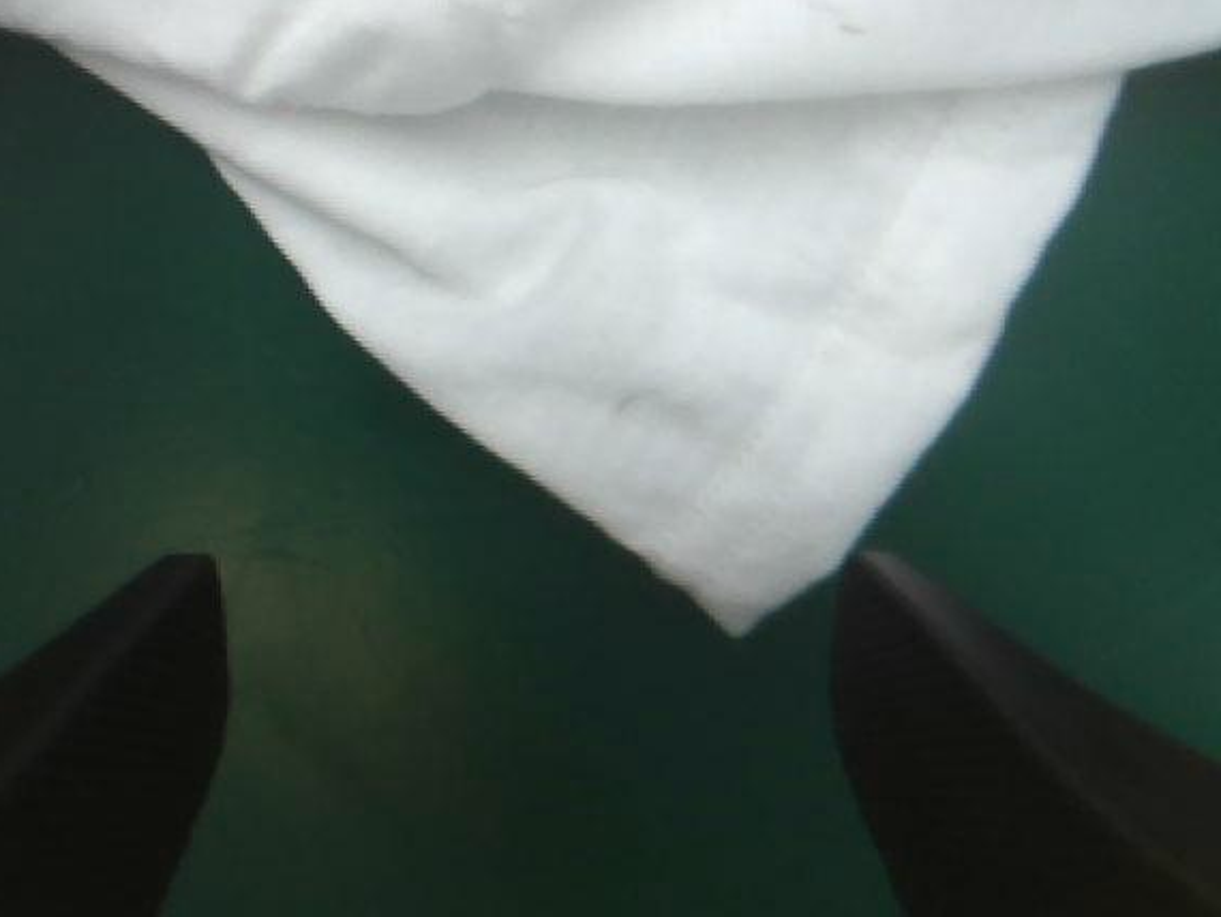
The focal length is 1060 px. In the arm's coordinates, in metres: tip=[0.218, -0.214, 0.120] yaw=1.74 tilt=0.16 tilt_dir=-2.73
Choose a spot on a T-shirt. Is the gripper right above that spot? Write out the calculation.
T-shirt: pixel (710, 427)
Where the gripper would land: (546, 511)
Offset right in the picture ≈ 0.022 m
Offset up in the picture ≈ 0.016 m
Picture right, in the arm's axes = (cos(yaw), sin(yaw)) = (cos(1.74), sin(1.74)) = (-0.168, 0.986)
Picture up, in the arm's axes = (-sin(yaw), cos(yaw)) = (-0.986, -0.168)
Move = offset right * picture right + offset up * picture up = 0.022 * (-0.168, 0.986) + 0.016 * (-0.986, -0.168) = (-0.019, 0.019) m
New position = tip + move = (0.218, -0.214) + (-0.019, 0.019) = (0.199, -0.195) m
Length of the move = sqrt((-0.019)^2 + 0.019^2) = 0.027 m
Lined up (within 0.02 m)? 0.027 >= 0.02, so no
